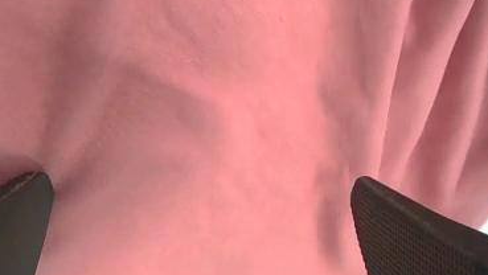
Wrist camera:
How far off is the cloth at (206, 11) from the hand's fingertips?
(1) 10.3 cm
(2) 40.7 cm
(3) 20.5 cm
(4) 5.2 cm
4
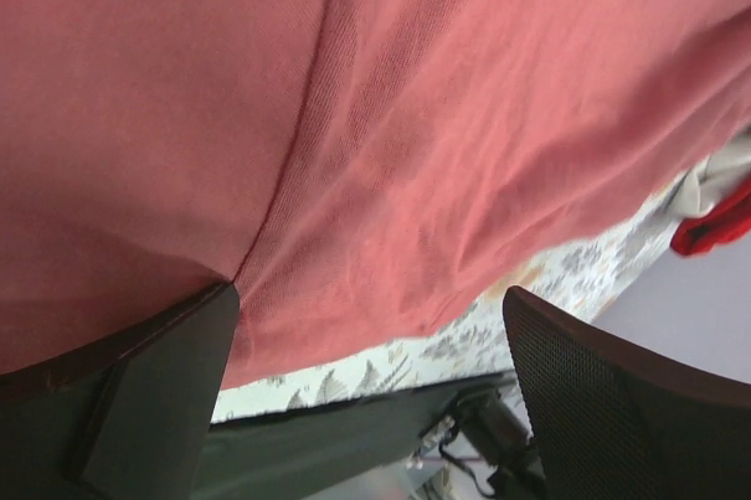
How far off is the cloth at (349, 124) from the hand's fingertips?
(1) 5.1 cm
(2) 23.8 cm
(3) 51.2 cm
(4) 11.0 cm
1
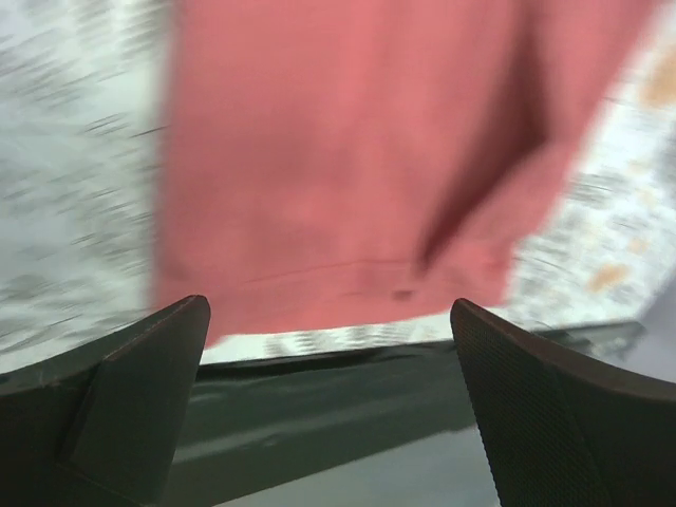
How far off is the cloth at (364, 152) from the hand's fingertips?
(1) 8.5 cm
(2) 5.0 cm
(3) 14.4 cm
1
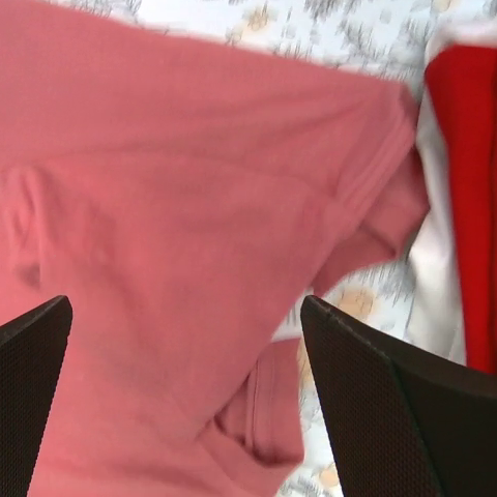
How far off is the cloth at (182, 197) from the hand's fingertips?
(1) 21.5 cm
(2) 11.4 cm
2
